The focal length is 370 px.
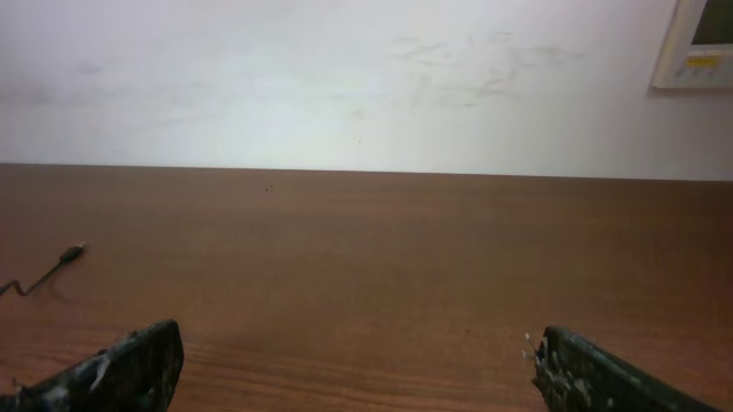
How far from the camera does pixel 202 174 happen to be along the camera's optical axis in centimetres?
64.9

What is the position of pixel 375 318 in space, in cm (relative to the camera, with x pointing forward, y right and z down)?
(33.9, 1.1, 10.3)

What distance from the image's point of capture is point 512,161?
0.598 meters

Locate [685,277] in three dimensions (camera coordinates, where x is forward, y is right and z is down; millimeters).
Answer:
(374, 327, 73)

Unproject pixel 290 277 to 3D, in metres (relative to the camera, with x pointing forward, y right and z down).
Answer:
(0.396, -0.078, 0.076)

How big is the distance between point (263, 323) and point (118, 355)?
281 mm

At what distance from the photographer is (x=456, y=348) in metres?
0.306

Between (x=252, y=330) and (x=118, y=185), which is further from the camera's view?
(x=118, y=185)

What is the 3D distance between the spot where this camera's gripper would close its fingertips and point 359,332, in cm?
24.2

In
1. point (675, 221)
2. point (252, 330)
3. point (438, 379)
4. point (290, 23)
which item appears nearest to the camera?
point (438, 379)

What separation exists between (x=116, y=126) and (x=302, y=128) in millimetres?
348

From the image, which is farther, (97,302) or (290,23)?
(290,23)

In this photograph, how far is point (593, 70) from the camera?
1.706 feet

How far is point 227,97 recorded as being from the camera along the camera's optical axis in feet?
2.010

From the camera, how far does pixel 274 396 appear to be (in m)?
0.272

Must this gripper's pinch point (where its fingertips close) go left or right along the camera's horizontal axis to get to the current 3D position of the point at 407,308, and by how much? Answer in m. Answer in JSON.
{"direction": "right", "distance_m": 0.041}

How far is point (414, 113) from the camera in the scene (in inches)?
22.98

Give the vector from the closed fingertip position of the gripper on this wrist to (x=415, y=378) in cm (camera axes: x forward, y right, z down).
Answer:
(18.7, 4.0, 9.7)

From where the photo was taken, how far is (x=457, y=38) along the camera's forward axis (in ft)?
1.725

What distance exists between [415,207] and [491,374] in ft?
0.886

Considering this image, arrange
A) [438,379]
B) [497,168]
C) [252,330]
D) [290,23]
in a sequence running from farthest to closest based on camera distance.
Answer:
1. [497,168]
2. [290,23]
3. [252,330]
4. [438,379]

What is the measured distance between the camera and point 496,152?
0.595 meters

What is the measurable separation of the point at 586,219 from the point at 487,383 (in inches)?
12.00

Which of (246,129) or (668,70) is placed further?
(246,129)

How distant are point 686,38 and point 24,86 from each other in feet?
3.384

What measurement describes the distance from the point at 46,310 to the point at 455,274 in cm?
40.9

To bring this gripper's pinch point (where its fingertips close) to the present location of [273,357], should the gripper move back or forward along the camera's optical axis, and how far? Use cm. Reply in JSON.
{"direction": "forward", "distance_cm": 20.9}
